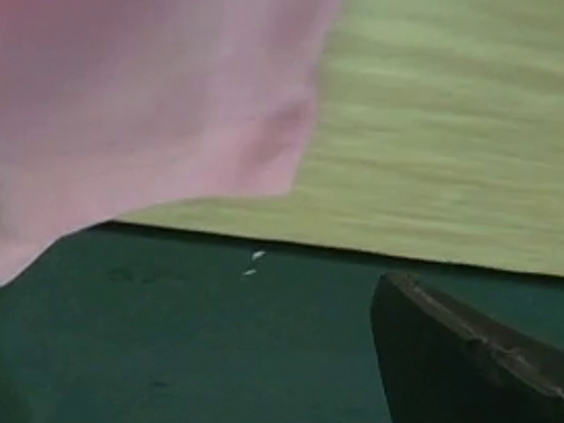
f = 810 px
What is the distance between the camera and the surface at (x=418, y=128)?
9.1 in

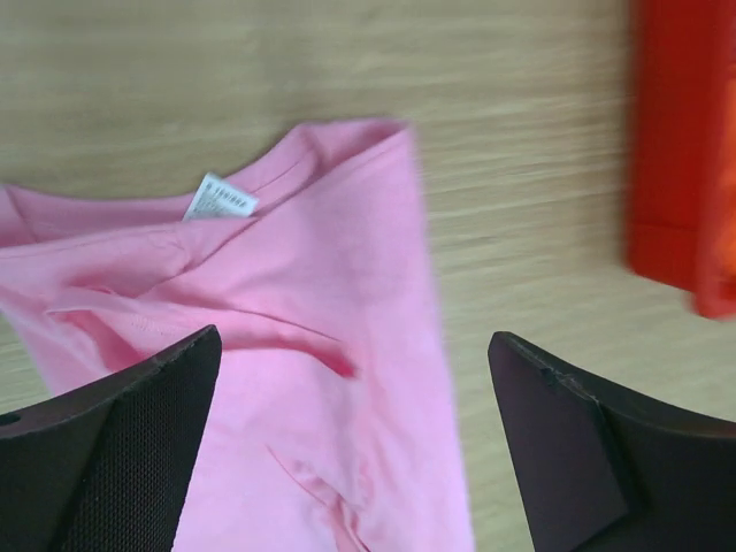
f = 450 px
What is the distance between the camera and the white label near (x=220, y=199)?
9.5 in

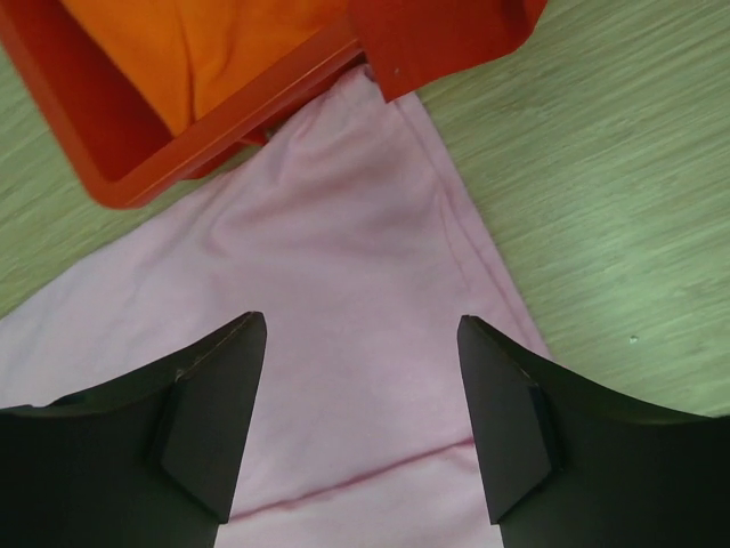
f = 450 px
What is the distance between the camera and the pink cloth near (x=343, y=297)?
11.1 in

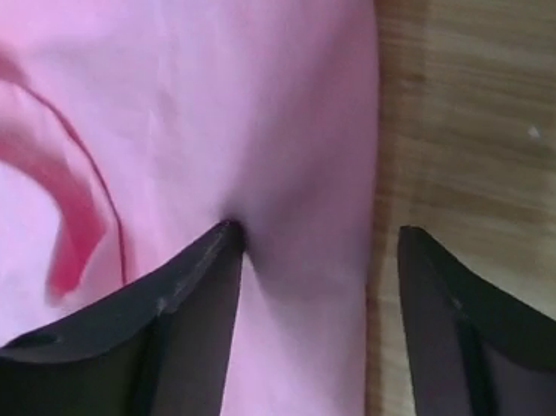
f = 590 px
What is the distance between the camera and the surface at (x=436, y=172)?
5.7 in

